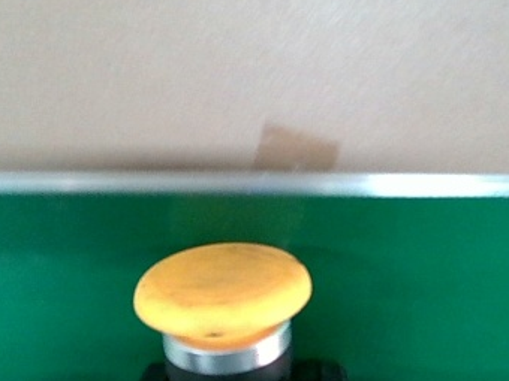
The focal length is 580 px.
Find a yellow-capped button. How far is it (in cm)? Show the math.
Pixel: (217, 298)
Edges: (135, 295), (310, 295)
Span in the image = 310 - 135 = 175 px
True span ~ 3.6 cm
Depth = focal length * true span / span in the image = 580 * 3.6 / 175 = 11.9 cm
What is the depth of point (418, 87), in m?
0.213
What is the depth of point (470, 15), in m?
0.208
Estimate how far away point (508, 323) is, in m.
0.151
